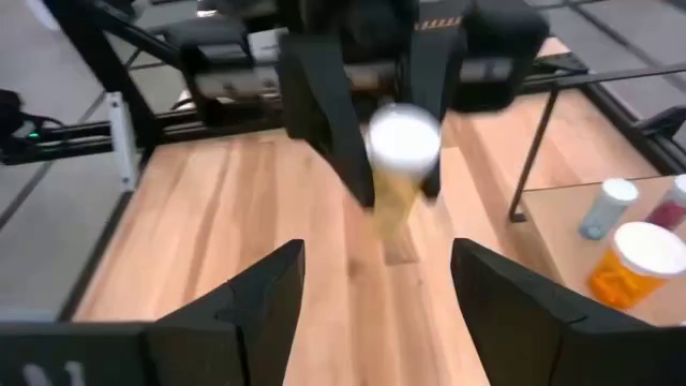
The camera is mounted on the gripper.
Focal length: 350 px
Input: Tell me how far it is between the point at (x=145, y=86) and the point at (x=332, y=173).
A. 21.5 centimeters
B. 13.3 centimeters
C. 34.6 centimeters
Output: C
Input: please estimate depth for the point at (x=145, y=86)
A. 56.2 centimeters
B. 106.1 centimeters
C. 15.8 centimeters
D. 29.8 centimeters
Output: A
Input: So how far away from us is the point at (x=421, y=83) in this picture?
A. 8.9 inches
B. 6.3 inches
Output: B
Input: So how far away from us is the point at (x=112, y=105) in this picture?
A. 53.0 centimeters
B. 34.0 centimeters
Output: A
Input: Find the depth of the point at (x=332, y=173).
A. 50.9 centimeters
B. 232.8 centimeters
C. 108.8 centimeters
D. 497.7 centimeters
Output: A
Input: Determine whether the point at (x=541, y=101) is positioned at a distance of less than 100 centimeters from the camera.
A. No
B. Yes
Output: B
